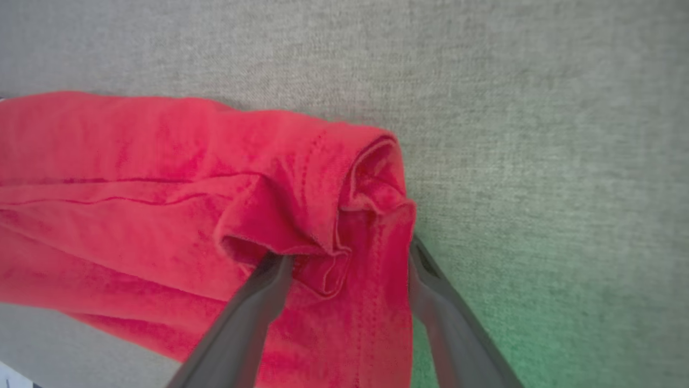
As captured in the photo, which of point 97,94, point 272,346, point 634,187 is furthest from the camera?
point 97,94

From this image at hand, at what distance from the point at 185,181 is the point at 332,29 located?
83 mm

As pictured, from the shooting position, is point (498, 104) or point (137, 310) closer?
point (498, 104)

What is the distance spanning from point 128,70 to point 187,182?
8.2cm

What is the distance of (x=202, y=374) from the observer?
2.16 inches

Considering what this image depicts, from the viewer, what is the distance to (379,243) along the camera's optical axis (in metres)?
0.088

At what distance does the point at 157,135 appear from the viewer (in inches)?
4.34

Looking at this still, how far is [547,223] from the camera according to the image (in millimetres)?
80

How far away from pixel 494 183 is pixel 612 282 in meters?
0.044

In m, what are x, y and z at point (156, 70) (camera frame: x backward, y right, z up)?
(-0.127, -0.091, 0.060)

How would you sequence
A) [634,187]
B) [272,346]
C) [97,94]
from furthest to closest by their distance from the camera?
1. [97,94]
2. [272,346]
3. [634,187]

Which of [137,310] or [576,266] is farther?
[137,310]

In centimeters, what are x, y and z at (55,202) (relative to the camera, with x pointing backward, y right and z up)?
(-12.5, -14.1, -0.5)

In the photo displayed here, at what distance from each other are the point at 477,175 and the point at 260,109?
0.085 meters

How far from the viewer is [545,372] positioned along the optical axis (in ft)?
0.267

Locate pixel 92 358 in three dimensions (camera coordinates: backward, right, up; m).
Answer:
(-0.162, -0.161, -0.106)

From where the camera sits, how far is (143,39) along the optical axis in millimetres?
131

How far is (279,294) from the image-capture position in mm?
81

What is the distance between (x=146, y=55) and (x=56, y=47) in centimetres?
9.3

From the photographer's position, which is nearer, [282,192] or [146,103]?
[282,192]

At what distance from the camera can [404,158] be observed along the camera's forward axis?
0.092m

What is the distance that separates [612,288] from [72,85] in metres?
0.267

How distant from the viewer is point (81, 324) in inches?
6.32
